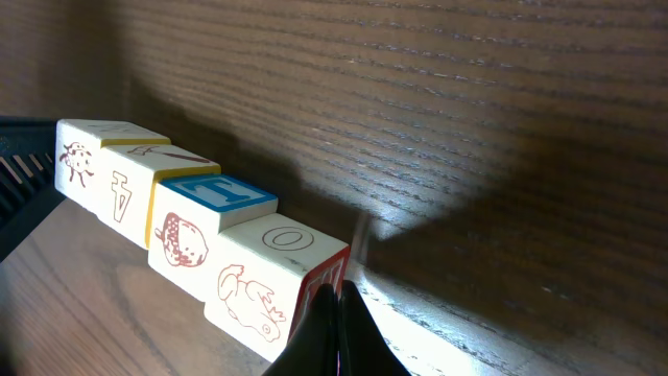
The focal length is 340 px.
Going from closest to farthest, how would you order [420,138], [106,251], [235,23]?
[420,138] → [235,23] → [106,251]

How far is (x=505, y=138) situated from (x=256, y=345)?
0.283ft

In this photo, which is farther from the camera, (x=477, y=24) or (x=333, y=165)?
(x=333, y=165)

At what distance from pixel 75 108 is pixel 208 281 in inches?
6.04

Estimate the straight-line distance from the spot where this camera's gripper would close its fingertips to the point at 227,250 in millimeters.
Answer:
34

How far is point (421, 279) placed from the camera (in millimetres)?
103

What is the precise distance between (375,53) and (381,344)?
0.261 ft

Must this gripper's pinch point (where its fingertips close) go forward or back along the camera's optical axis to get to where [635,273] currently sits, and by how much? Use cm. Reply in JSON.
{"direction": "back", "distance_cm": 1.7}

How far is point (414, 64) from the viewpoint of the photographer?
96 millimetres

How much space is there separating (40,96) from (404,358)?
24.7 centimetres

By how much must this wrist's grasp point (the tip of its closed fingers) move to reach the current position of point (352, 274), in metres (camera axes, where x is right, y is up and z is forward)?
(0.007, 0.005, 0.019)

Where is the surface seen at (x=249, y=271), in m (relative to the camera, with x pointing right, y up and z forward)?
(-0.022, -0.023, 0.091)

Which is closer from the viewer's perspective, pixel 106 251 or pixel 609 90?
pixel 609 90

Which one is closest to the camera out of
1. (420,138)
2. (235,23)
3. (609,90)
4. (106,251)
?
(609,90)

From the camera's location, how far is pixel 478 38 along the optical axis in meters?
0.09

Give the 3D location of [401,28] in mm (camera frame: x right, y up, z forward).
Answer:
(20, 45, 97)

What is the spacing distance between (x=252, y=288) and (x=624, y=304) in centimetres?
9.2

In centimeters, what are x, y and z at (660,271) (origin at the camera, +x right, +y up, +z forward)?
(7.4, -1.9, 7.6)

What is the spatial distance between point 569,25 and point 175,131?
14.3 cm

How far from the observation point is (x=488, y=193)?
91 mm

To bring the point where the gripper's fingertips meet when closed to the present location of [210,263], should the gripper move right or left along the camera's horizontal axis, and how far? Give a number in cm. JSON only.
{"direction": "left", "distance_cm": 3.5}

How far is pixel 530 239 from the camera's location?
0.09 metres

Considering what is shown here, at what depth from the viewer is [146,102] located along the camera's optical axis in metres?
0.16

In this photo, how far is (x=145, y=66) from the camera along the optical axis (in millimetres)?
153

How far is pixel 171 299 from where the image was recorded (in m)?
0.16

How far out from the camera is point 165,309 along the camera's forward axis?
0.546ft

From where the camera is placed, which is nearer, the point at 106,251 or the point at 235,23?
the point at 235,23
